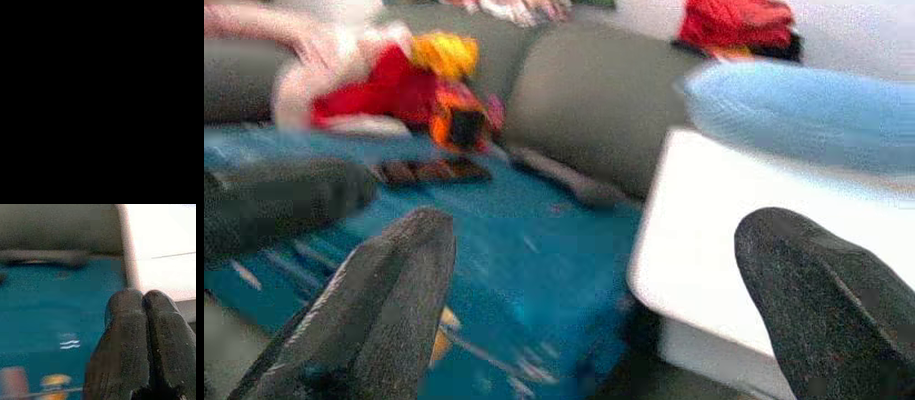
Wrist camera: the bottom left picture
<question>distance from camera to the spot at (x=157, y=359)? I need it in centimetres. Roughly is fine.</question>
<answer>6</answer>
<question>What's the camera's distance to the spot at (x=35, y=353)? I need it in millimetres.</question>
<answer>342</answer>
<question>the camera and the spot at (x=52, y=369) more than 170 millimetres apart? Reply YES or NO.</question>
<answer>YES</answer>
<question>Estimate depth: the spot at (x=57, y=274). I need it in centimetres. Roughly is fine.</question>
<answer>54</answer>
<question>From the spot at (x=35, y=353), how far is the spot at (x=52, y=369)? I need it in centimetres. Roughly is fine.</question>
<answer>3</answer>
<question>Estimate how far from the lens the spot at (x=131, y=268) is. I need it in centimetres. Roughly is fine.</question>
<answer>47</answer>
